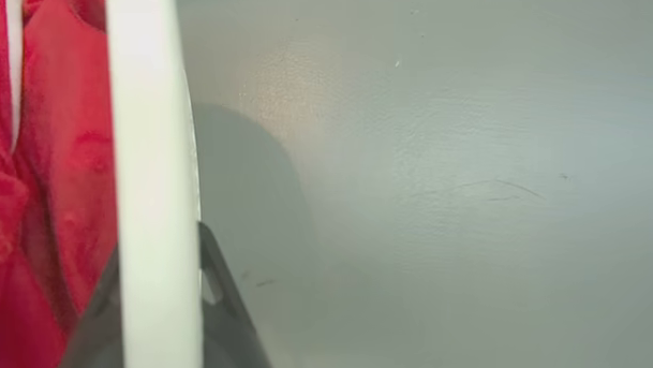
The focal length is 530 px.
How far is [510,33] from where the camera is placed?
22.9cm

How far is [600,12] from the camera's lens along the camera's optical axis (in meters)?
0.229

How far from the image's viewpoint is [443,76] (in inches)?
8.99

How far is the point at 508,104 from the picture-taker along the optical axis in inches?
8.98

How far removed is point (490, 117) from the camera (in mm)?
228

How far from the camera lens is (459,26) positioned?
0.751ft

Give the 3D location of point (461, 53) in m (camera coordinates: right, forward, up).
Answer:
(0.050, 0.229, 0.050)

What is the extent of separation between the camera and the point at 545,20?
229 mm

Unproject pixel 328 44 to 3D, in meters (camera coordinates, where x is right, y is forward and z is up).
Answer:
(0.000, 0.231, 0.058)

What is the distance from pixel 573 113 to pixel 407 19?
0.071m

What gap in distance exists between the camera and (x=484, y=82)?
228 millimetres

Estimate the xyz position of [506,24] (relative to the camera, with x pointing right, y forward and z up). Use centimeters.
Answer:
(6.6, 22.9, 6.1)

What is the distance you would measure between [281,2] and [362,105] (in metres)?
0.056

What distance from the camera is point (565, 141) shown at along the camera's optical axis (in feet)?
0.753

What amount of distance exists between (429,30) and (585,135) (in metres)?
0.070
